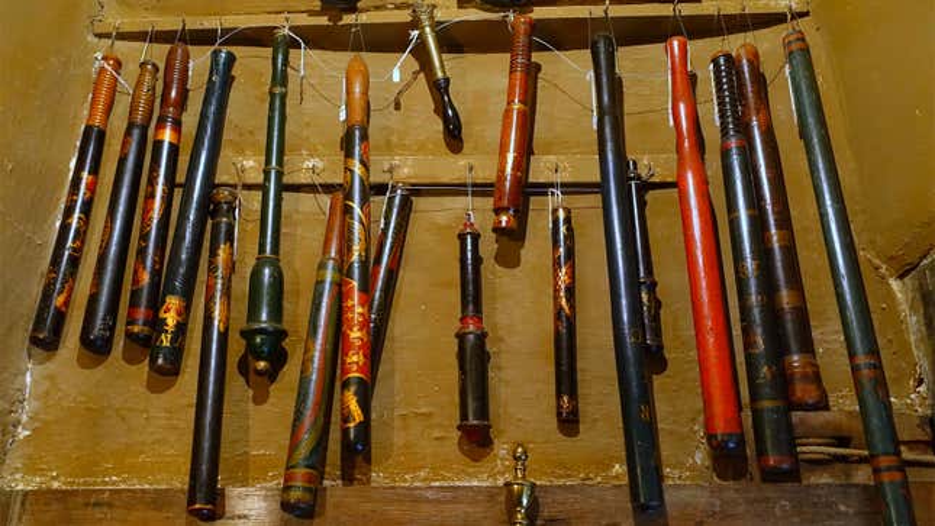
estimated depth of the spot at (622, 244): 176cm.
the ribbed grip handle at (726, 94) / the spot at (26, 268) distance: 105cm.
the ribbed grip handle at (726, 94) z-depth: 186cm.
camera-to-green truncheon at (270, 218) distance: 181cm.
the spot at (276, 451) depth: 175cm.
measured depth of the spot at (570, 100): 199cm.
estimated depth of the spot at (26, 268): 179cm.
